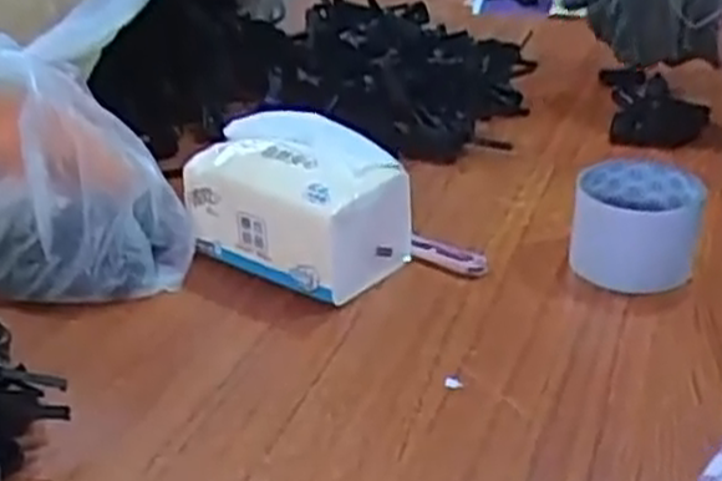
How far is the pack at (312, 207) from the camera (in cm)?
64.9
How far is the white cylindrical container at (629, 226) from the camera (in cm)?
64.9
